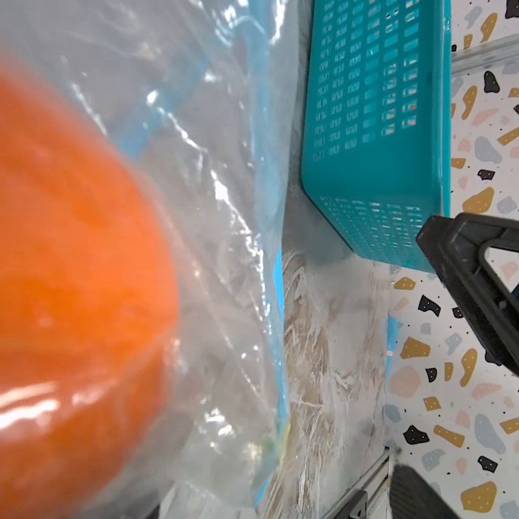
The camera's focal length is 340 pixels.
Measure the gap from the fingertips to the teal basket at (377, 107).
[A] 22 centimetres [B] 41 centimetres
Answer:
A
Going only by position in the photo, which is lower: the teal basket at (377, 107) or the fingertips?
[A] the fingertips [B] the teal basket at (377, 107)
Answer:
A
